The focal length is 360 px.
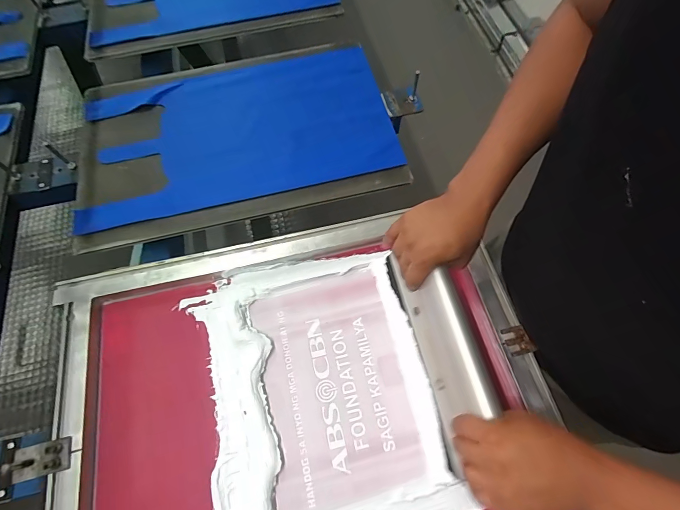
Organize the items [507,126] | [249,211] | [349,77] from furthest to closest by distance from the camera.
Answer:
1. [349,77]
2. [249,211]
3. [507,126]

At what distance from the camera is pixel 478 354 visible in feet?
1.32

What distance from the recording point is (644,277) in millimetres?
422

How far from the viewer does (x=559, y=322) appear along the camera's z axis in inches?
18.71

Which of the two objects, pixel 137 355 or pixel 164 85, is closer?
pixel 137 355

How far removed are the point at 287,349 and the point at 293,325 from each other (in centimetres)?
3.6

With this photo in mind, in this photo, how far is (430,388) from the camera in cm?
46.5

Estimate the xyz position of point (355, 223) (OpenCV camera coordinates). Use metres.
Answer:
(0.025, -0.051, 0.577)

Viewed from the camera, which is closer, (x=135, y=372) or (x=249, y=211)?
(x=135, y=372)

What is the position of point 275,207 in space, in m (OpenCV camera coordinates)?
(-0.114, -0.083, 0.625)

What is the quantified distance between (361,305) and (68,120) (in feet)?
6.76

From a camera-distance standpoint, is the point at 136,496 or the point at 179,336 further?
the point at 179,336

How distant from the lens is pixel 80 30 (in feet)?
2.98

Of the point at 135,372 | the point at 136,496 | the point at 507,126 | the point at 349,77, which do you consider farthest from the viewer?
the point at 349,77

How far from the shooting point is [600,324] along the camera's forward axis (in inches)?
17.57

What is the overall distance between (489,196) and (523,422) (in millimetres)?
228

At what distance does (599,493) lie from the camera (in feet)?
0.95

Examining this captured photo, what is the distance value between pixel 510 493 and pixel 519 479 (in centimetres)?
1.6

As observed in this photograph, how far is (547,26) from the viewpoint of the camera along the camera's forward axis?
1.237 feet

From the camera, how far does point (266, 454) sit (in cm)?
45.0

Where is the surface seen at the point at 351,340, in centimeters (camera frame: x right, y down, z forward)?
(1.6, 12.6, 52.5)

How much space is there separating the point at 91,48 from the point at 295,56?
18.62 inches

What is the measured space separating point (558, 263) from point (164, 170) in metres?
0.68
